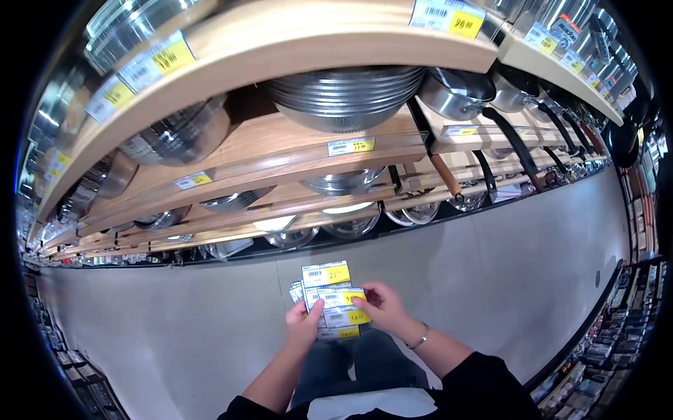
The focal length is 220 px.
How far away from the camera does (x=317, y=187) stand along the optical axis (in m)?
0.549

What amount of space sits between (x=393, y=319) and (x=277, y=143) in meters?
0.362

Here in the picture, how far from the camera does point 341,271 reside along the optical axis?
0.354m

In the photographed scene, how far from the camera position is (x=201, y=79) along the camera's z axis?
0.130 m

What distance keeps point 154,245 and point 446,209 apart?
1586 mm

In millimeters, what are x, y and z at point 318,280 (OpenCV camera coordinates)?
(-45, 122, 344)

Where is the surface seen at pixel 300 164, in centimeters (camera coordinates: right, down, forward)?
(-7.7, -7.3, 35.8)

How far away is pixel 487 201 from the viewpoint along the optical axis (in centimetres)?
118.8

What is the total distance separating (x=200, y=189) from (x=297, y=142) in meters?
0.208

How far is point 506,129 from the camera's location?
0.252 m

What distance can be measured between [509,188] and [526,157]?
1.107m

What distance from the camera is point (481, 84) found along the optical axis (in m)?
0.343

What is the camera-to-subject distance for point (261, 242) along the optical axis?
0.994m

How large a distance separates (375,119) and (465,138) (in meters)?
0.194

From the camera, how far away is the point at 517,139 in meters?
0.241

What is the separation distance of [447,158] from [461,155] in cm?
6.7

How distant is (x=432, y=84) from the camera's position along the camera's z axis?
1.096ft

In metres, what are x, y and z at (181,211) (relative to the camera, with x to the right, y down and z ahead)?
(-0.512, 0.014, 0.533)
